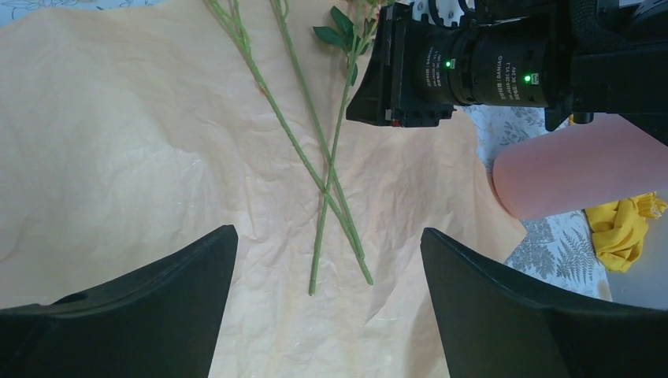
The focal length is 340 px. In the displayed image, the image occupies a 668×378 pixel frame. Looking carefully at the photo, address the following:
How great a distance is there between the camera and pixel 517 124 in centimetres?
60.1

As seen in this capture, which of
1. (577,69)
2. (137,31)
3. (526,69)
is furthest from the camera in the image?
(137,31)

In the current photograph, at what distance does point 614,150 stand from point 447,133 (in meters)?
0.191

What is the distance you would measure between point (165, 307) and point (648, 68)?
22.2cm

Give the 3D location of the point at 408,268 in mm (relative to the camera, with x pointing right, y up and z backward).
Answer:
(85, -88, -394)

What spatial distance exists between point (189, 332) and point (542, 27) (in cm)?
23.8

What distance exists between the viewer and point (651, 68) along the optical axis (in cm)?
15.7

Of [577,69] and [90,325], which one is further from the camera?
[577,69]

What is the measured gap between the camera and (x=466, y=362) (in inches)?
3.95

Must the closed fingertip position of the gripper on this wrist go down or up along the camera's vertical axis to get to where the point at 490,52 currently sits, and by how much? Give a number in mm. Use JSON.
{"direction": "up", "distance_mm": 111}

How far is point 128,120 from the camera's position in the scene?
306 mm

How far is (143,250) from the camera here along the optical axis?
28.0cm

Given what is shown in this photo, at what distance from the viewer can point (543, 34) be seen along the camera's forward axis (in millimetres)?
197

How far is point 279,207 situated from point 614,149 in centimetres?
39.3

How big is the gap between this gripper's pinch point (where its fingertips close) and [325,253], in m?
0.222

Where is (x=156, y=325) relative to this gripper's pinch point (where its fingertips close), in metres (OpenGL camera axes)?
(-0.042, -0.014, 0.067)

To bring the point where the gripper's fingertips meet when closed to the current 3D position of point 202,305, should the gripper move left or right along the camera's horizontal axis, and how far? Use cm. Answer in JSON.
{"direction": "left", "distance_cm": 4.1}

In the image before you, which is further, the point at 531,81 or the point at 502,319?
the point at 531,81

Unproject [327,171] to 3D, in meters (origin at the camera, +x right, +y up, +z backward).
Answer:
(-0.010, 0.025, -0.393)

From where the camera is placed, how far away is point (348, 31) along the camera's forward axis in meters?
0.443

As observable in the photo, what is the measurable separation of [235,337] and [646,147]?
471mm

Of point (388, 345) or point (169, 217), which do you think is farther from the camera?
point (388, 345)

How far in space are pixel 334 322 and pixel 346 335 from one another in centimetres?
2.0

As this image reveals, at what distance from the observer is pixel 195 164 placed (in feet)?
1.058

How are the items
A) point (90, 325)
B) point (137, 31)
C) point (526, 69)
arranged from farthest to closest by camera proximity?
point (137, 31), point (526, 69), point (90, 325)

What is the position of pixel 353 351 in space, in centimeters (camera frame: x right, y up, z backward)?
(1.8, -16.6, -35.3)

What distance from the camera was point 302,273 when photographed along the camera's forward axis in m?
0.348
